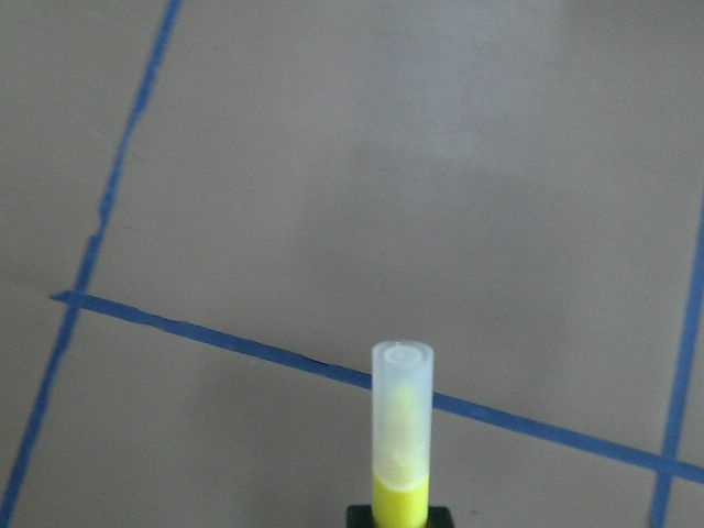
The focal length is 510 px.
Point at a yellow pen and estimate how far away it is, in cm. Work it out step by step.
Position in the image: (402, 363)
Opposite edges: (373, 434), (429, 434)
Size in the image = 429 - 373 = 56 px
Actual size ≈ 1.6 cm
Distance = focal length · actual size / size in the image = 510 · 1.6 / 56 = 14.6 cm
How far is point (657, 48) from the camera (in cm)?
35.8
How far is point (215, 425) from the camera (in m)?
0.333
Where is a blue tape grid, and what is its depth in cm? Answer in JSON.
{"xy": [18, 473], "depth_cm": 33.4}
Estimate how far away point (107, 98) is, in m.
0.369
